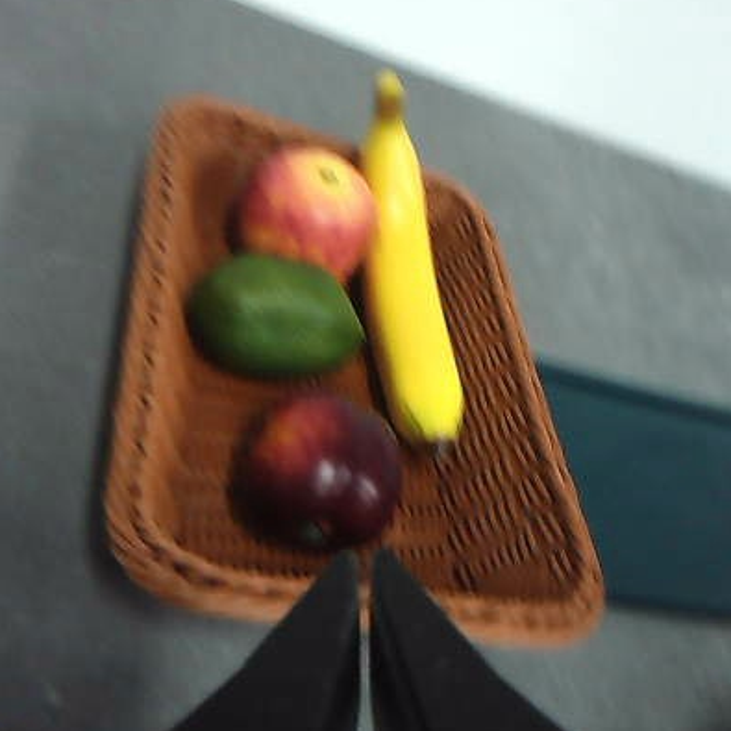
Which sideways nudge to the flat green fruit located at (278, 317) is the risky one with the yellow banana nearby, left or right from the camera's view? Answer: right
If the flat green fruit located at (278, 317) and the yellow banana were swept leftward together in the camera's view, which of the yellow banana or the flat green fruit located at (278, 317) would be at the back, liable to be bumped from behind? Answer: the yellow banana
